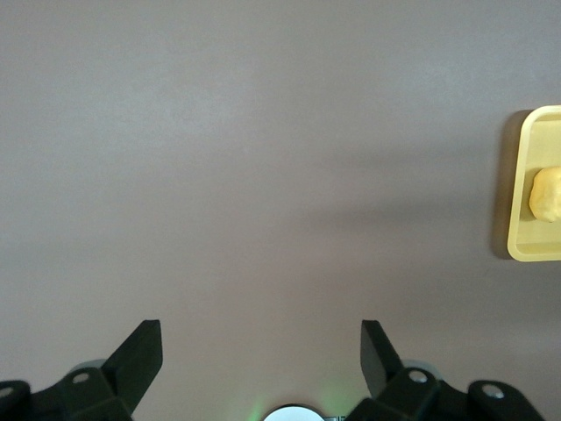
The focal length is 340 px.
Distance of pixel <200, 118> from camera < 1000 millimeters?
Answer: yes
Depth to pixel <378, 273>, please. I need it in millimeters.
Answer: 609 millimeters
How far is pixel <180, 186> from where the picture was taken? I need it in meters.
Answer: 0.578 meters
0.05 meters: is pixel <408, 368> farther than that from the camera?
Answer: yes
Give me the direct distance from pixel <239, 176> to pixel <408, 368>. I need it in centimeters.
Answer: 48.9 centimeters
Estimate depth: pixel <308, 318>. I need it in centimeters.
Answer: 63.1 centimeters
